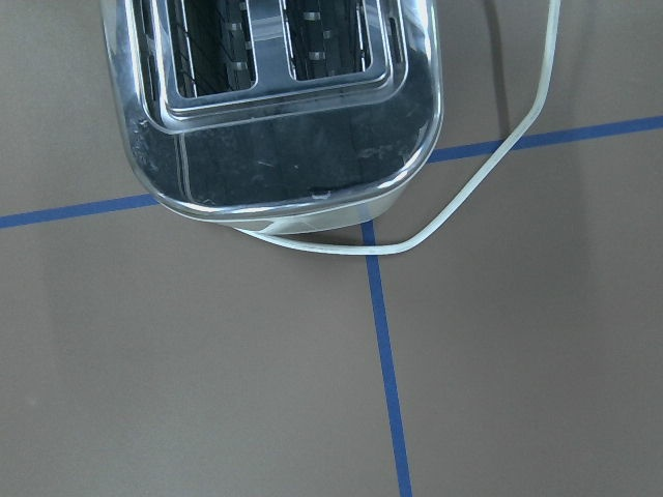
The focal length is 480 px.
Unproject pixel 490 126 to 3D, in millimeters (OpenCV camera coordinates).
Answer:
(131, -102, 398)

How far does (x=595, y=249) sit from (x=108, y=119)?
42.5cm

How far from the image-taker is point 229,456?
407 millimetres

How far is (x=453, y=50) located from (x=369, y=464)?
1.155 feet

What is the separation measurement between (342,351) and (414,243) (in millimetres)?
108

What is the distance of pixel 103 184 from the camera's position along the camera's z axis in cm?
41.7

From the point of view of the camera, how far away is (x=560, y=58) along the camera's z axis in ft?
1.297

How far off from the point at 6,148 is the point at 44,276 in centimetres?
11.9

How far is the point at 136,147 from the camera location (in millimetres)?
225

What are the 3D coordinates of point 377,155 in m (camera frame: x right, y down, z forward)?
(0.021, -0.043, 0.218)

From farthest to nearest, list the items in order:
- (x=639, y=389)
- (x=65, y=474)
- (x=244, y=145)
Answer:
(x=65, y=474), (x=639, y=389), (x=244, y=145)

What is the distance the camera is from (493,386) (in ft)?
1.295

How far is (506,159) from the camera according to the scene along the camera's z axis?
1.300 feet

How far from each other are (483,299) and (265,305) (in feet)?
0.594

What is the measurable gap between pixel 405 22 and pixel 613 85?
26.3 cm

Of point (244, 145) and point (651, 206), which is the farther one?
point (651, 206)

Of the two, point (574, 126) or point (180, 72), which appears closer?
point (180, 72)

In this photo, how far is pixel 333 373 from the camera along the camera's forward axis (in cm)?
40.3

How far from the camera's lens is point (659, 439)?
386 mm

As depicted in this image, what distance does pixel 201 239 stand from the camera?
1.349ft

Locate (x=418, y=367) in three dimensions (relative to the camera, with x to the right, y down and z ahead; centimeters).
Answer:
(7.2, 9.7, 39.9)

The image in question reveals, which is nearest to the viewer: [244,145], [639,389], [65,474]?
[244,145]

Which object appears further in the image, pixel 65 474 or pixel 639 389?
pixel 65 474
